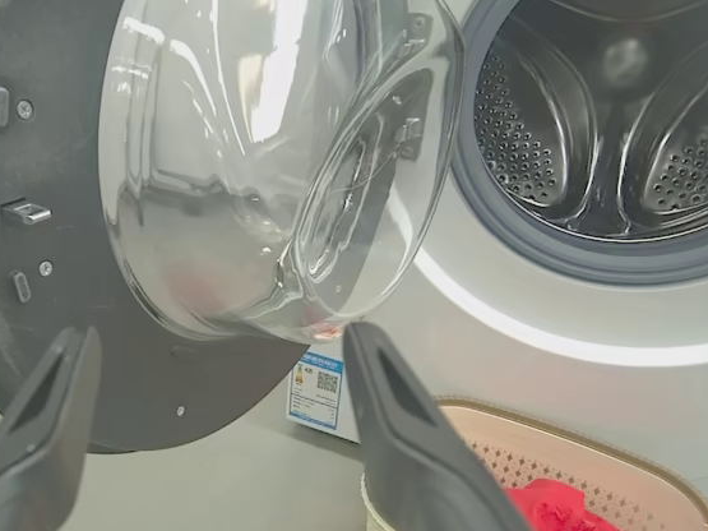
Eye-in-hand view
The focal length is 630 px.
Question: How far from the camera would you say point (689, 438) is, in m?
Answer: 0.651 m

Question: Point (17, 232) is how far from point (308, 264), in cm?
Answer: 15.6 cm

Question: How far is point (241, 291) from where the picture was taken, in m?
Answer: 0.324 m

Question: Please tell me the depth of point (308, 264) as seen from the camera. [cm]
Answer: 34.0 cm

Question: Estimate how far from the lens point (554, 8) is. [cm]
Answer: 79.2 cm

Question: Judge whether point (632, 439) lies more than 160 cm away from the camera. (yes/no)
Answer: No

